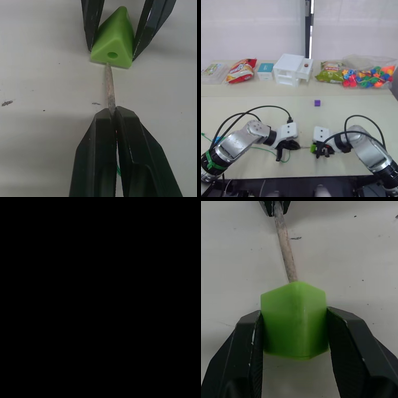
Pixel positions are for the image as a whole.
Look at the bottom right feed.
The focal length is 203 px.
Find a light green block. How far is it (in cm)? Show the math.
Pixel: (293, 317)
Edge pixels: (292, 282), (297, 359)
Apparent span = √((297 - 292)² + (359 - 282)²) = 77 px
Physical span ≈ 3.0 cm
Distance from the camera = focal length × physical span / apparent span = 203 × 3.0 / 77 = 7.9 cm
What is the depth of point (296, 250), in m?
0.107
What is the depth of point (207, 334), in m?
0.100
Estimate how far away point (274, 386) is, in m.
0.092
